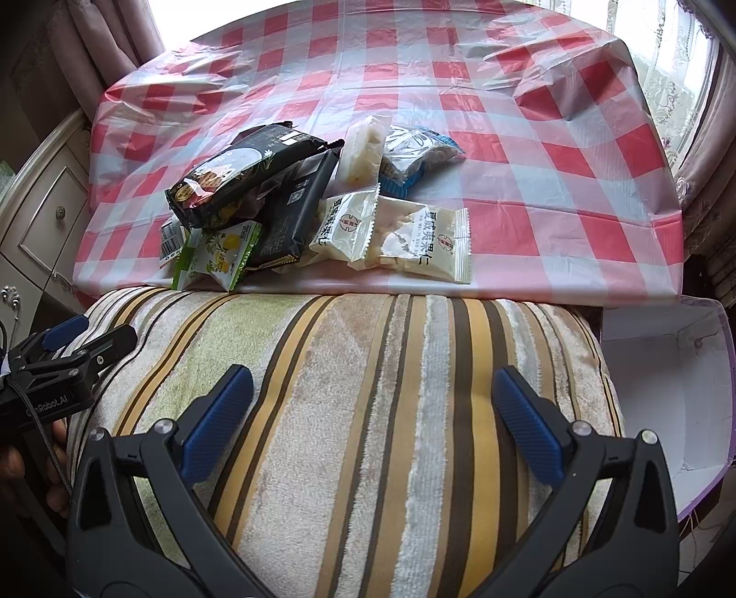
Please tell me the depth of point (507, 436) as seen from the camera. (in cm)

8.4 centimetres.

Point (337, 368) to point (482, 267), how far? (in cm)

12.3 centimetres.

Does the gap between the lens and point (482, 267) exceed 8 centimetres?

Yes.

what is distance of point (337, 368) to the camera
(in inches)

4.3 inches.

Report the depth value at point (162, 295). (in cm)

16.8 centimetres.

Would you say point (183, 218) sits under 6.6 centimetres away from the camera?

No.

